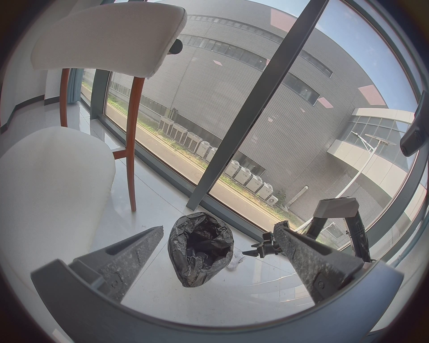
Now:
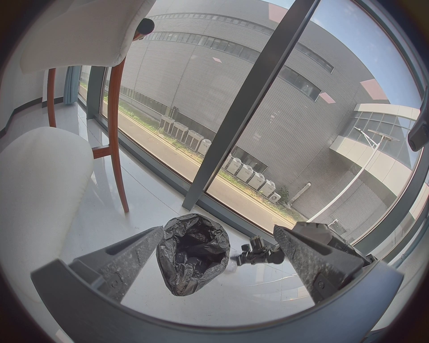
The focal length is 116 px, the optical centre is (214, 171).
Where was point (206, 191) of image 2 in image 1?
[209, 192]
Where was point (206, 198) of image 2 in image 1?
[209, 199]
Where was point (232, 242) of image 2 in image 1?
[234, 239]
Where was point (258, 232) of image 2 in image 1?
[258, 232]
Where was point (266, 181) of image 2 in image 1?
[264, 184]
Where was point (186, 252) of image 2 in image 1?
[193, 248]
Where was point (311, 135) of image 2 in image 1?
[308, 141]
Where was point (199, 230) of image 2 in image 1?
[205, 227]
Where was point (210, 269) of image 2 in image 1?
[217, 261]
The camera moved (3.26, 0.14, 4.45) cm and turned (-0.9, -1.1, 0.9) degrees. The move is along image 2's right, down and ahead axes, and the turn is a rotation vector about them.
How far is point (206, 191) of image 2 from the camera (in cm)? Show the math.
Match in image 1: (209, 192)
Lens distortion: small
With the camera's turn undone = (209, 192) rotated by (0.9, 1.1, -0.9) degrees = (212, 190)
Disparity in x = 212 - 206 = 6 px, too small to triangulate
Depth: about 78.0 cm
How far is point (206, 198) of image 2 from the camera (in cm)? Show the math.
Match in image 1: (209, 199)
Lens distortion: small
With the camera's turn undone = (209, 199) rotated by (0.9, 1.1, -0.9) degrees = (212, 197)
Disparity in x = 212 - 206 = 6 px, too small to triangulate
Depth: about 75.0 cm
